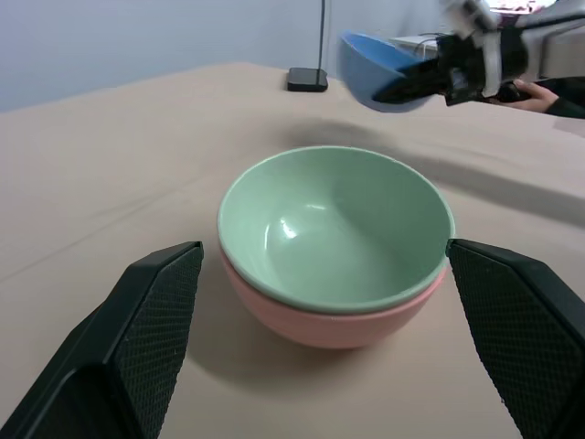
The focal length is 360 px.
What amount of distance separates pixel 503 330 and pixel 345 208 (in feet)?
0.65

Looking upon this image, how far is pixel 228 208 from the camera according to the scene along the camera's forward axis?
0.22 m

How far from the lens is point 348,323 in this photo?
6.34 inches

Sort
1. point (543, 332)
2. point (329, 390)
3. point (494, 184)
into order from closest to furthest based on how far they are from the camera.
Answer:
point (543, 332)
point (329, 390)
point (494, 184)

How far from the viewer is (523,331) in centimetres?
6.9

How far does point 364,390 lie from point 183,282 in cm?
14.9

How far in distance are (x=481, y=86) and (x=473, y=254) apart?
31.2 centimetres

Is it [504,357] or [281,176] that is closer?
[504,357]

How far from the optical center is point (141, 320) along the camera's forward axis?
64 millimetres

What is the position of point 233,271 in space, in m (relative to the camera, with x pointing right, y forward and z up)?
(-0.030, 0.183, -0.025)

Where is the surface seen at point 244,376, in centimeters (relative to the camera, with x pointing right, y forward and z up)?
(-2.7, 20.0, -8.6)

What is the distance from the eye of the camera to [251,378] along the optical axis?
199 millimetres

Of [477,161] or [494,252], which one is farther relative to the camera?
[477,161]

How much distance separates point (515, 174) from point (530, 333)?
415mm

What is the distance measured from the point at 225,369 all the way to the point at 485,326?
157 millimetres

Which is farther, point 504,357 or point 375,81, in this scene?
point 375,81

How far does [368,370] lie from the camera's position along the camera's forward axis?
206mm

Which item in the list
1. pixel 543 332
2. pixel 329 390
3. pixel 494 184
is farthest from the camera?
pixel 494 184

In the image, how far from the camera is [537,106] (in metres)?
0.85

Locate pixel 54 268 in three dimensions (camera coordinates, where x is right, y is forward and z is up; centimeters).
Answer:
(-18.3, 27.4, -3.6)

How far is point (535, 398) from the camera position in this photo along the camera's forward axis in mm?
66

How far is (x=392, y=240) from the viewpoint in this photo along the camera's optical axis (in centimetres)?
24.6

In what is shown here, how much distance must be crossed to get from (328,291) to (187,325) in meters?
0.16
